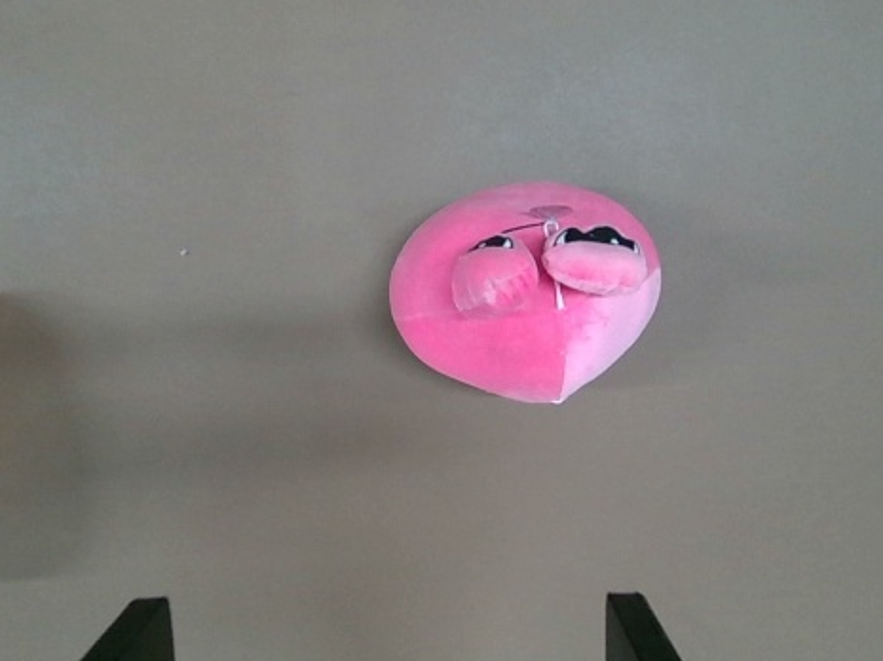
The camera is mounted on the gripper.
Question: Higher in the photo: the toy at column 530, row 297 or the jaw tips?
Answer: The toy at column 530, row 297.

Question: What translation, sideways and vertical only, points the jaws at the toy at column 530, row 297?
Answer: Right: 6.7 centimeters and up: 5.3 centimeters.

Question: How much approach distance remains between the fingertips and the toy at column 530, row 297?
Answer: 27.4 centimeters.

